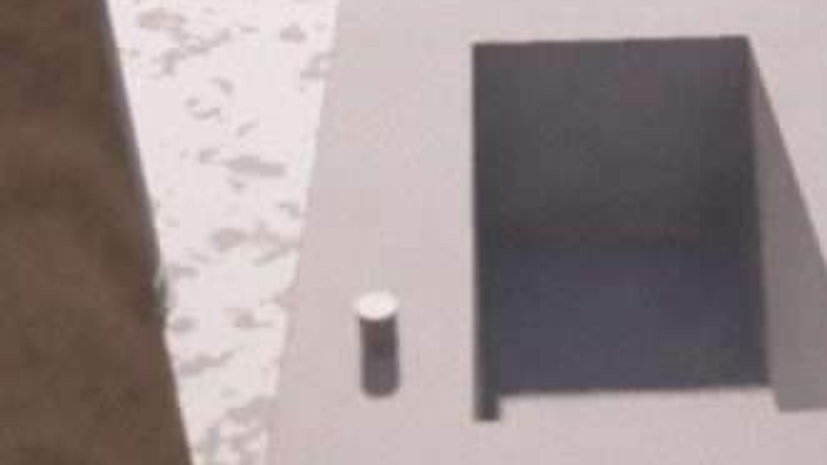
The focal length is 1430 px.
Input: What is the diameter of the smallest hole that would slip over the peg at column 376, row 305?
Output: about 6 millimetres
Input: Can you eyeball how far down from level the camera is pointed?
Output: about 34 deg
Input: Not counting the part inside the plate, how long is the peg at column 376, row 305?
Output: about 7 millimetres
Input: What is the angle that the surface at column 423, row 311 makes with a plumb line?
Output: about 90 deg
